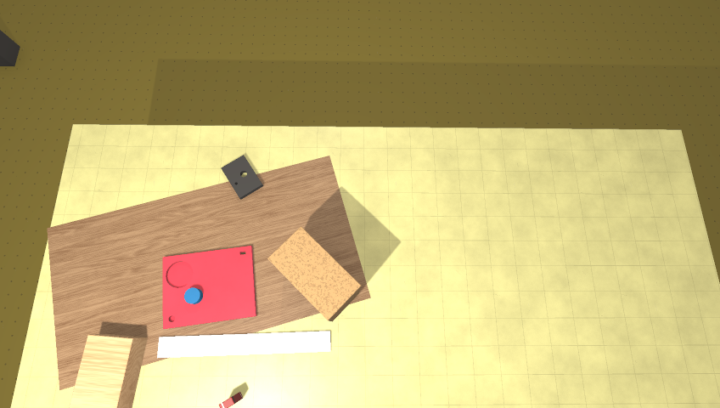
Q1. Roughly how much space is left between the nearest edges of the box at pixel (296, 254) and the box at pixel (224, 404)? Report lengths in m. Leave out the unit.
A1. 0.18

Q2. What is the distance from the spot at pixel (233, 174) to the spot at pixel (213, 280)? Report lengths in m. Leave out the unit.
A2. 0.20

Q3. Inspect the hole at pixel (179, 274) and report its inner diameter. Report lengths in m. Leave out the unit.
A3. 0.05

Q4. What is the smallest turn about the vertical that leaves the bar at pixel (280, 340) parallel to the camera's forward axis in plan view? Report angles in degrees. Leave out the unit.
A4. 84

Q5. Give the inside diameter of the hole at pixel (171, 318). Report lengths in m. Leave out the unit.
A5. 0.01

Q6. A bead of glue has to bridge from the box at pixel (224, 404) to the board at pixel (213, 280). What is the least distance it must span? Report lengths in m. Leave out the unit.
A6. 0.12

